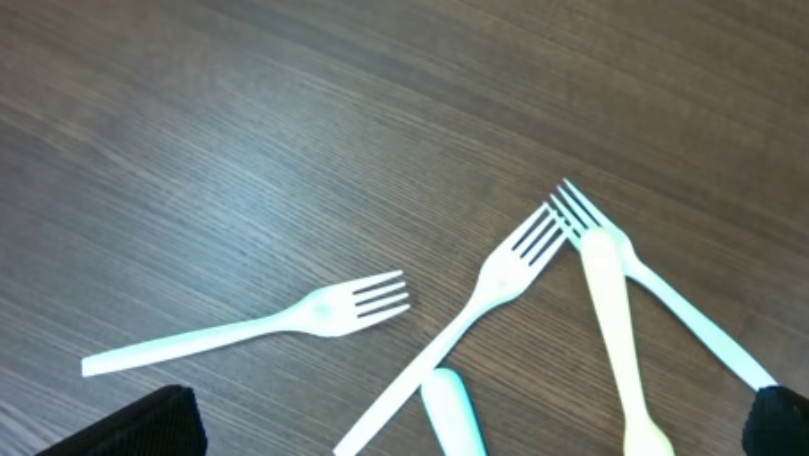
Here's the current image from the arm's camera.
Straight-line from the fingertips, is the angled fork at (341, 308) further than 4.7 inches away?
yes

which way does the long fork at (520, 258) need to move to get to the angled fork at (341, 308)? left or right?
left

